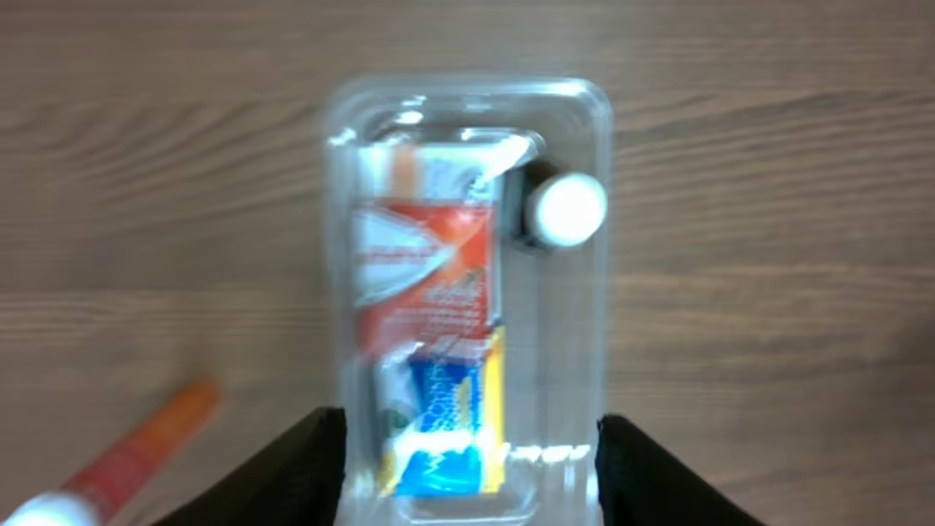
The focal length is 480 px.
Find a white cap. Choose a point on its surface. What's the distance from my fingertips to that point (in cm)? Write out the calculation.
Where the fingertips would meet: at (465, 432), depth: about 9.5 cm
White cap: at (566, 205), depth: about 20.6 cm
Forward = object depth - fingertip depth = 20.6 - 9.5 = 11.1 cm
Right of the fingertips: about 4.2 cm
Down from the fingertips: about -5.9 cm
Distance = sqrt(forward^2 + right^2 + down^2) = sqrt(11.1^2 + 4.2^2 + (-5.9)^2) = 13.3 cm
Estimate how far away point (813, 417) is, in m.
0.360
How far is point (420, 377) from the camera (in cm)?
29.5
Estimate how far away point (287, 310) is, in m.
0.325
